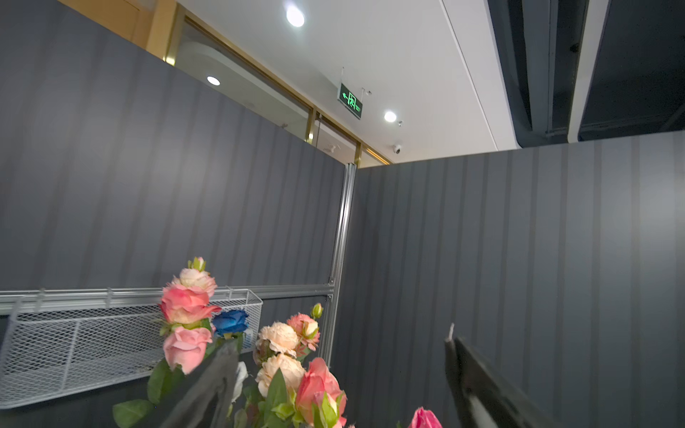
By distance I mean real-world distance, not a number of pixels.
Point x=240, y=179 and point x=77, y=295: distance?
38.6 centimeters.

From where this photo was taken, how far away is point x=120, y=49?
47.8 centimeters.

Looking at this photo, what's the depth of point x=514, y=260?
62.4 centimeters.

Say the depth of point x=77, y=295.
42.9 centimeters.

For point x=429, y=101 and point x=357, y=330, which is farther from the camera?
Point x=429, y=101.

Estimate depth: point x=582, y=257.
54.6 centimeters.

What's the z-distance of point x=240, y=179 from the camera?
67.6 centimeters.

